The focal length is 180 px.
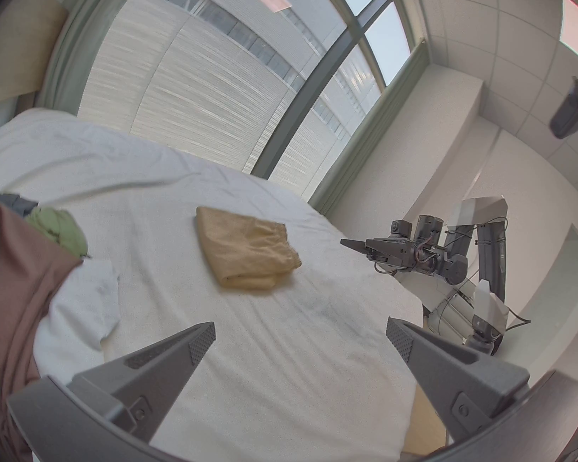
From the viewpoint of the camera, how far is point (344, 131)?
1.696 metres

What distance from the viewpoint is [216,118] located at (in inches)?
40.78

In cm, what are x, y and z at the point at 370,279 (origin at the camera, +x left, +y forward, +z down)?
(-37.7, 79.3, 22.7)

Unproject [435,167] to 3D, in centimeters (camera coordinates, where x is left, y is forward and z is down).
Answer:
(-155.6, 155.1, -68.5)

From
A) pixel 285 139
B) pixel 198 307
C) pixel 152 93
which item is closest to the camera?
pixel 198 307

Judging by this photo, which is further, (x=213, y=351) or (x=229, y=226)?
(x=229, y=226)

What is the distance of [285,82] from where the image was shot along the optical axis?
1.137 meters

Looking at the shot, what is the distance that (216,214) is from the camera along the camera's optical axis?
0.478 metres

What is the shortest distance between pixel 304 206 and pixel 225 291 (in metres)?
1.142

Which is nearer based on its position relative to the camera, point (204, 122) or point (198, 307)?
point (198, 307)

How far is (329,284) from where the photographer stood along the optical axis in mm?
557

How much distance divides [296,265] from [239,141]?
3.726 feet

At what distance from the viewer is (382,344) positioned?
0.419 m

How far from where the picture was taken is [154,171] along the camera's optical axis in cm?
52.7

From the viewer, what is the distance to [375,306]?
589 mm

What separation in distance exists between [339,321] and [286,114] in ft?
4.896

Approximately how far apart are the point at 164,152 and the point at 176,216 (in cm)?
54.8

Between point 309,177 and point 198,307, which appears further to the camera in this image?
point 309,177

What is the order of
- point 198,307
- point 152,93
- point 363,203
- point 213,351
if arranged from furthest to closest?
point 363,203 > point 152,93 > point 198,307 > point 213,351

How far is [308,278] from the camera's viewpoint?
1.735 feet

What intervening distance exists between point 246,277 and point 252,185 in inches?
32.09

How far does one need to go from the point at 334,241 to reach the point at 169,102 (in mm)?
1252

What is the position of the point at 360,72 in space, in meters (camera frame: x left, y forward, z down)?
(-0.669, 1.335, -1.523)
